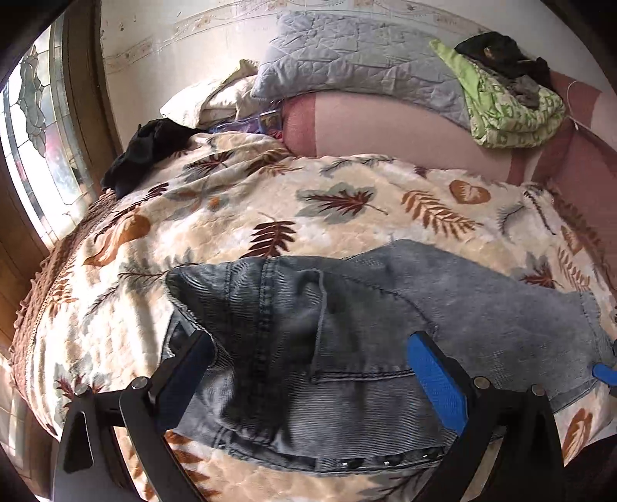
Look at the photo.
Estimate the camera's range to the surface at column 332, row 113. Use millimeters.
Depth: 521 millimeters.

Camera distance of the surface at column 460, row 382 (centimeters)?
It's about 6.4 centimeters away.

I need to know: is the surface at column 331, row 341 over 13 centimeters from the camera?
Yes

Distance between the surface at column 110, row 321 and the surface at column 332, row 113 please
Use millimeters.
It's about 639 millimeters.

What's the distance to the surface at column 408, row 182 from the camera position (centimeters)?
45.0 centimeters, roughly.

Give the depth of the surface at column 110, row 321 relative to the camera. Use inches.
Estimated at 8.5 inches.

